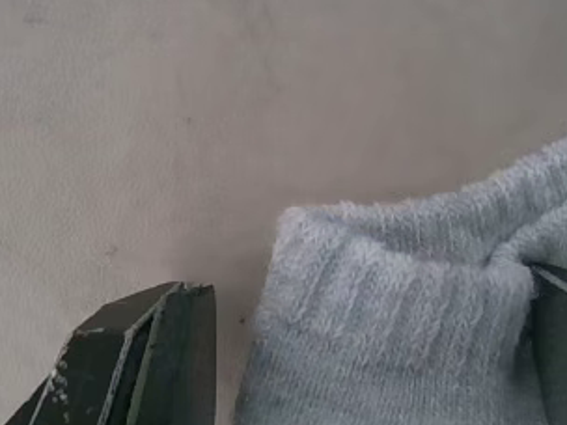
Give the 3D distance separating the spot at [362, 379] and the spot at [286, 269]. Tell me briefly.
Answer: Approximately 1.7 cm.
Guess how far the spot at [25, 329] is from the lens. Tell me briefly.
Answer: I'd say 10.7 cm.
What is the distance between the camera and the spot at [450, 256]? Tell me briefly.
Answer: The depth is 9.6 cm.
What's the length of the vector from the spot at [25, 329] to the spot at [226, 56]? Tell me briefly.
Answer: Close to 4.9 cm.
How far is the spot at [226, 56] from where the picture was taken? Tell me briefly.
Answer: The spot at [226, 56] sits about 9.9 cm away.
